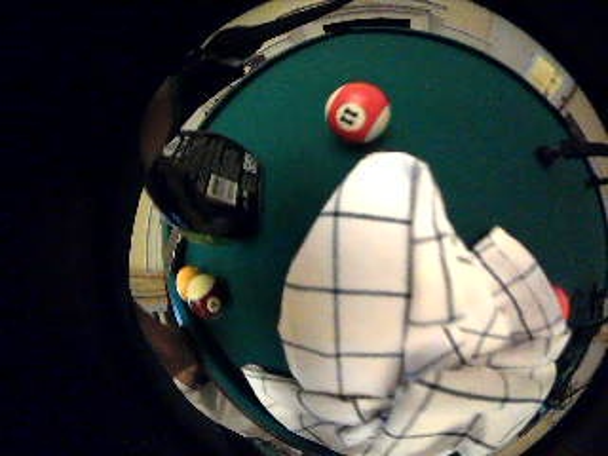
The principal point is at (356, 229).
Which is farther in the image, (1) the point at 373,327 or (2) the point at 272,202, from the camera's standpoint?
(2) the point at 272,202

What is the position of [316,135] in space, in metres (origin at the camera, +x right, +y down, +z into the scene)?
(-0.047, -0.109, 0.156)

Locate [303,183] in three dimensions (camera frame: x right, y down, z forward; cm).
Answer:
(-5.5, -4.8, 14.9)

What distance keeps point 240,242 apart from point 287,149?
125 millimetres

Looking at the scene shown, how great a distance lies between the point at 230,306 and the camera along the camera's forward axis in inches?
5.70

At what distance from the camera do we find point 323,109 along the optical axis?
161 mm

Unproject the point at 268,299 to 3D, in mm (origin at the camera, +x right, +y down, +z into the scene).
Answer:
(-94, 74, 139)

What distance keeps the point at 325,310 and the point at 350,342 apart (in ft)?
0.115

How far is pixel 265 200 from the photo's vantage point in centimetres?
15.3

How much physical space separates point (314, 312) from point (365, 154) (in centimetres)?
15.4

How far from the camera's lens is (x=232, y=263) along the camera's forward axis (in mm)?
150

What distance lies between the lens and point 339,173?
0.144m

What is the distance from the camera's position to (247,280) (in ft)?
0.474

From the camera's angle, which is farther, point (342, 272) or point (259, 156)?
point (259, 156)

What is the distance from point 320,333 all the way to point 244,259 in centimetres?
11.9

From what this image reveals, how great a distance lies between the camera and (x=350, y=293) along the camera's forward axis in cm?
11.3

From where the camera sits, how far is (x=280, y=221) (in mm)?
147

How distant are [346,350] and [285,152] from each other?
0.705ft

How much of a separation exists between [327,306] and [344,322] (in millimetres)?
19

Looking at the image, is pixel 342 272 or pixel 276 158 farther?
pixel 276 158

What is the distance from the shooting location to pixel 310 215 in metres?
0.143
